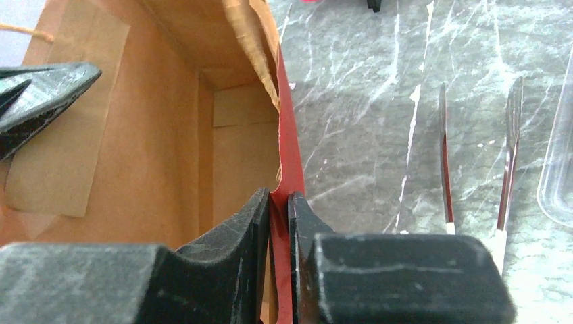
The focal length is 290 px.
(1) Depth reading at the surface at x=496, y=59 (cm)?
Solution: ~31.8 centimeters
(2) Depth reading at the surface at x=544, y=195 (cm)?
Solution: ~26.9 centimeters
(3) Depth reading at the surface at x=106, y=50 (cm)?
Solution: ~21.3 centimeters
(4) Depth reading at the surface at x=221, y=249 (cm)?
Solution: ~7.6 centimeters
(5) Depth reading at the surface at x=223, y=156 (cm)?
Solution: ~31.6 centimeters
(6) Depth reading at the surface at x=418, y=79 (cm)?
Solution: ~35.4 centimeters
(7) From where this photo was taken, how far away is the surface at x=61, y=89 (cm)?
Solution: ~16.8 centimeters
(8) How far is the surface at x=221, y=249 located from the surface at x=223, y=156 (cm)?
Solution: ~24.8 centimeters
